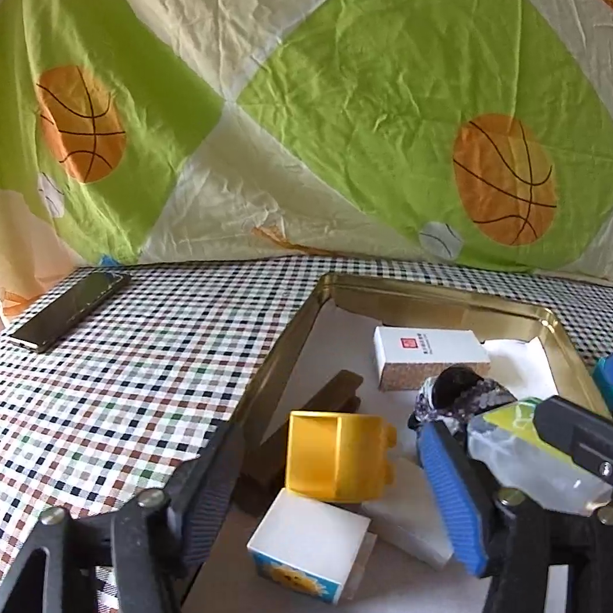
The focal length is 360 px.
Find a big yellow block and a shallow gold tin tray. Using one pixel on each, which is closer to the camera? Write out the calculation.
Big yellow block: pixel (338, 457), depth ~ 12.5 cm
Shallow gold tin tray: pixel (283, 341), depth ~ 22.0 cm
Comparison: 12.5 < 22.0
Closer: big yellow block
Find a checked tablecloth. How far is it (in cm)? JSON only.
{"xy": [109, 381], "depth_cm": 23.6}
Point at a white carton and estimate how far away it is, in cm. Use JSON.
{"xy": [428, 355], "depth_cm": 23.1}
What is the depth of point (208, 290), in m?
0.367
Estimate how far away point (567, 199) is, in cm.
36.1
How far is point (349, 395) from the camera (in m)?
0.200
